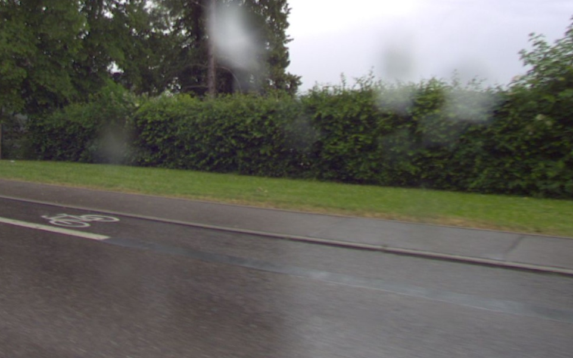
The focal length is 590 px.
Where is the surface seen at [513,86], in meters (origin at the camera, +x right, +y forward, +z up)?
(4.63, 13.29, 1.91)

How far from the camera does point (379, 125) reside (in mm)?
14477

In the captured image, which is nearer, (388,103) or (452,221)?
(452,221)

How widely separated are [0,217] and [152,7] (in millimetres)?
15070

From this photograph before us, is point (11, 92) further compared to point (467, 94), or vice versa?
point (11, 92)

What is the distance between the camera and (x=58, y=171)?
1869 cm

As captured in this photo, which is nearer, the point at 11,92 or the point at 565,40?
the point at 565,40

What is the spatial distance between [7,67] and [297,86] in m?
20.3

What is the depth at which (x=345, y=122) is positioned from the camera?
48.6 ft

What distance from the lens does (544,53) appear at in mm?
12597

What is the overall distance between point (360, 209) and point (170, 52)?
31305mm

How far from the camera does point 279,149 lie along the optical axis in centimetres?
1608

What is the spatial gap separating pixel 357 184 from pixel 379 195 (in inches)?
70.9

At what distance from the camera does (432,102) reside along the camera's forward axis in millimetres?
14083

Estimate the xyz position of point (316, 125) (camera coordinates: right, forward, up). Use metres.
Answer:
(0.72, 15.30, 1.30)

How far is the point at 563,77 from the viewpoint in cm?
1277

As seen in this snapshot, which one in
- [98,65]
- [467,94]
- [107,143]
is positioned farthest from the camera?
[98,65]

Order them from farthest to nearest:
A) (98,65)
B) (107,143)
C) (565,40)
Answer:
(98,65) > (107,143) > (565,40)

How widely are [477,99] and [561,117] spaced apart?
1.80m

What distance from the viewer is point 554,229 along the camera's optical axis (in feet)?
27.8

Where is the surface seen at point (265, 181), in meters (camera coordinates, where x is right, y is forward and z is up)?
(-0.61, 16.48, -0.08)

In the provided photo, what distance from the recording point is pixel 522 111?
43.2 ft

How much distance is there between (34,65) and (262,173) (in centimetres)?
987
